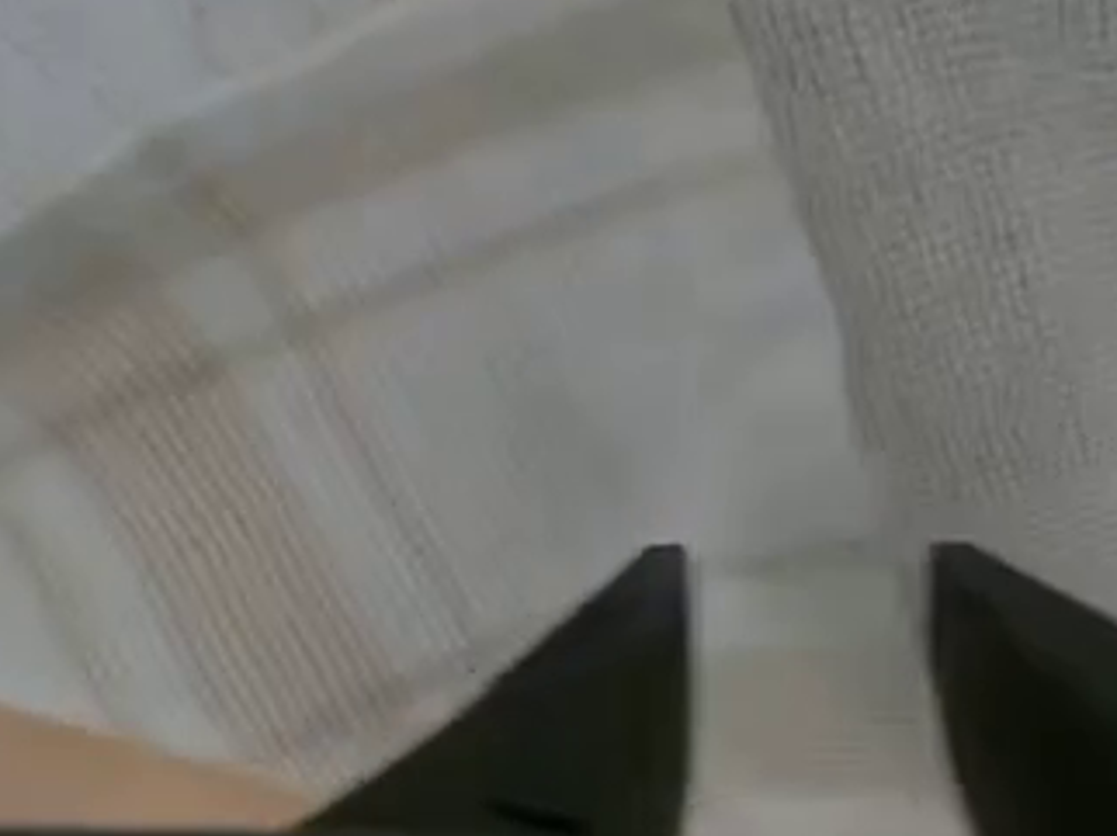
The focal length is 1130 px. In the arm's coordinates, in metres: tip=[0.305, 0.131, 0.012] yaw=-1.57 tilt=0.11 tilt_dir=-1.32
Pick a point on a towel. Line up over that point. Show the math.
Towel: pixel (803, 640)
Going straight down, the gripper lands at: (780, 540)
Offset right in the image: about 0.003 m
Offset up in the image: about -0.013 m
Image right, in the arm's axes = (cos(yaw), sin(yaw)) = (cos(-1.57), sin(-1.57)) = (0.001, -1.000)
Image up, in the arm's axes = (-sin(yaw), cos(yaw)) = (1.000, 0.001)
Move = offset right * image right + offset up * image up = 0.003 * (0.001, -1.000) + (-0.013) * (1.000, 0.001) = (-0.013, -0.003) m
Target = tip + move = (0.305, 0.131) + (-0.013, -0.003) = (0.292, 0.128) m
Distance to move = sqrt((-0.013)^2 + (-0.003)^2) = 0.013 m
Lined up to begin with (within 0.02 m)? 0.013 < 0.02, so yes
